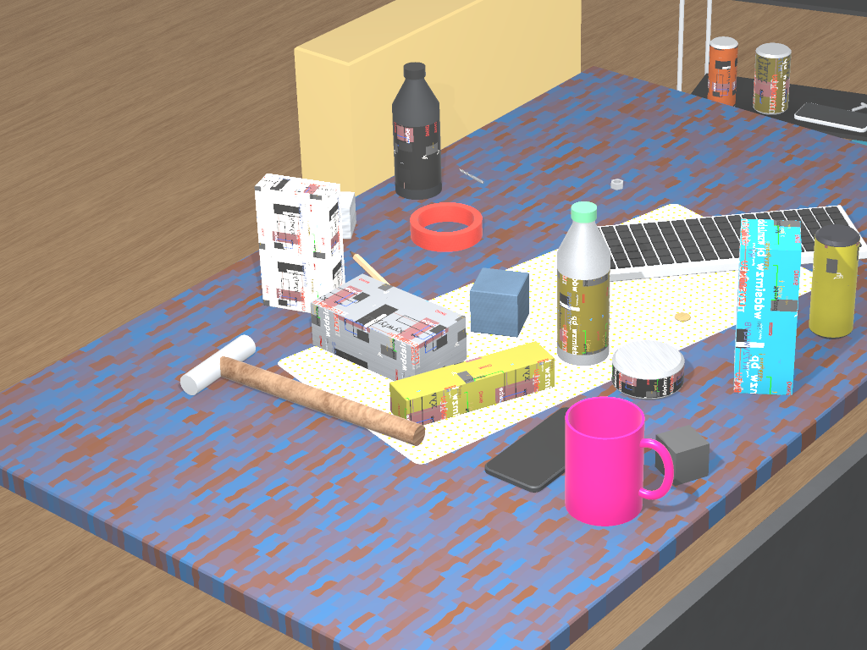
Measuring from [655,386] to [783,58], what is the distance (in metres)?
1.684

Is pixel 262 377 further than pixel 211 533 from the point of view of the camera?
Yes

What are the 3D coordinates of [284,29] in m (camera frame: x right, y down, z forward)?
(-0.356, -0.706, 5.214)

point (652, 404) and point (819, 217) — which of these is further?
point (819, 217)

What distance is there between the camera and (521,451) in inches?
96.31

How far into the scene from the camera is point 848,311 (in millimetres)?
2637

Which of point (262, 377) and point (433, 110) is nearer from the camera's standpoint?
point (262, 377)

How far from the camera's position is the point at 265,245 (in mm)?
2717

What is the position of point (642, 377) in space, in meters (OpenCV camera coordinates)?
(0.241, 0.061, 2.529)

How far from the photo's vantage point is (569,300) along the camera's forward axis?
8.455ft

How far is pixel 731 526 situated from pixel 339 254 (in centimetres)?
99.9

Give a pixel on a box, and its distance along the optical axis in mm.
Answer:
(472,384), 2518 mm

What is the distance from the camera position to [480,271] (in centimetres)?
270.4

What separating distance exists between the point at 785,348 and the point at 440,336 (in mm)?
402

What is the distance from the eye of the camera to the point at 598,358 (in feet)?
8.584

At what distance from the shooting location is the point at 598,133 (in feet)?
10.419

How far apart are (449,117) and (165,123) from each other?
1.050 meters

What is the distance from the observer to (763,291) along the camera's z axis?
8.143 ft
